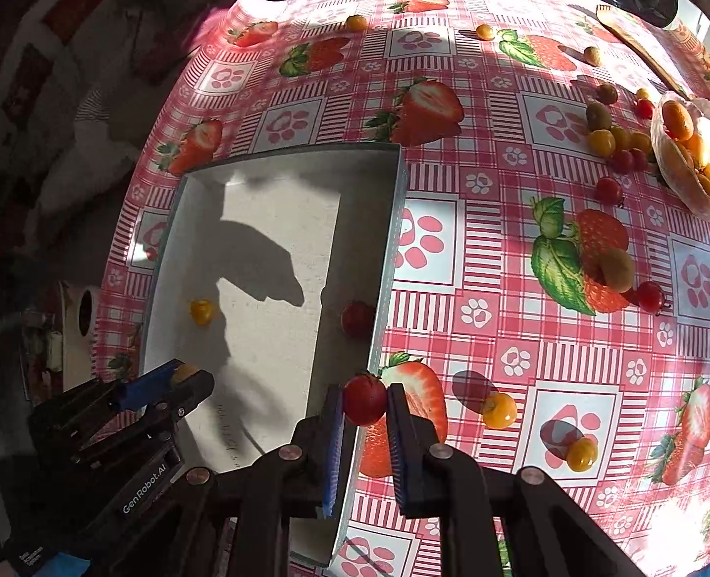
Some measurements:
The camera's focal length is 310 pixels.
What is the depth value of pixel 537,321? Maybe 17.2cm.
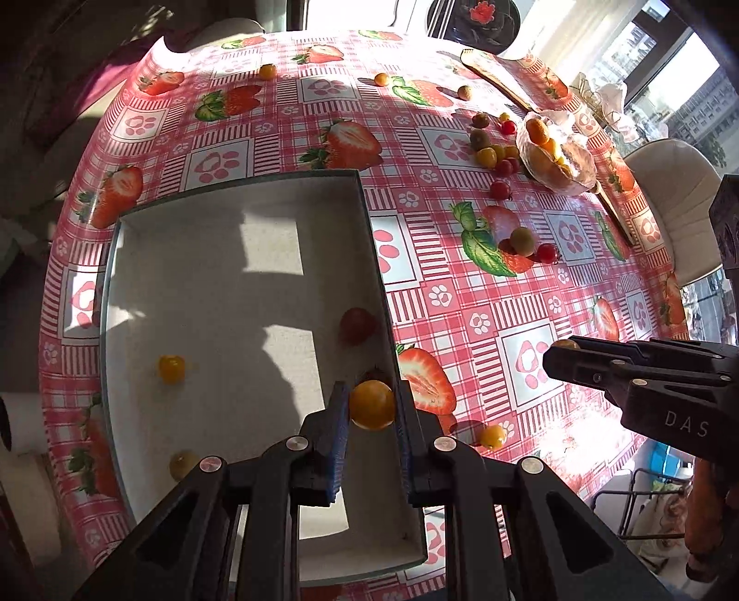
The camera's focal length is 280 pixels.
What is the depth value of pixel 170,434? Maybe 16.0cm.
